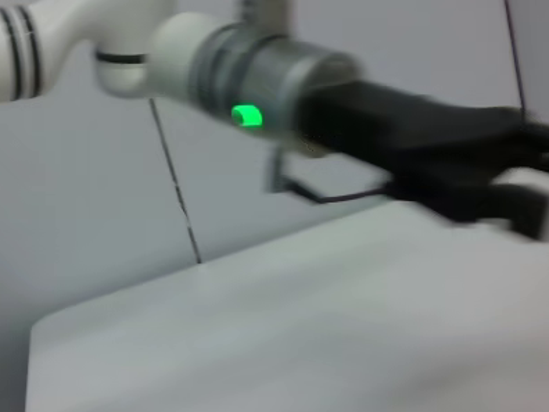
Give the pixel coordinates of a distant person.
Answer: I don't see any distant person in this image.
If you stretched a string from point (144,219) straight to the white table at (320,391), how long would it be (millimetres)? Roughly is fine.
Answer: 357 mm.
